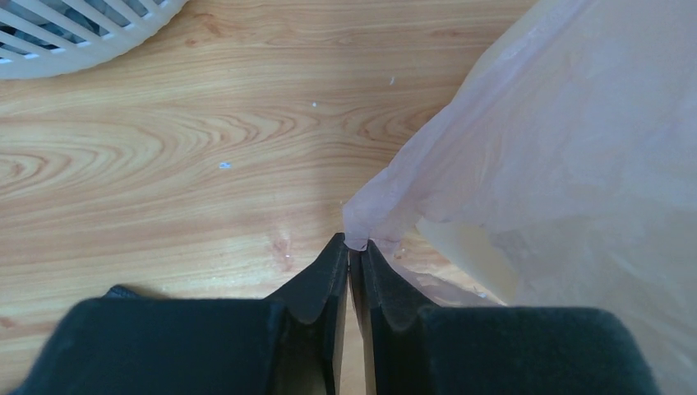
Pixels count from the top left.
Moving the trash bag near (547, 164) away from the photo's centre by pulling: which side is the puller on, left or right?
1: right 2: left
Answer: 1
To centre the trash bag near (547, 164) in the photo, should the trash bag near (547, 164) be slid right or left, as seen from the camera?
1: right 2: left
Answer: 2
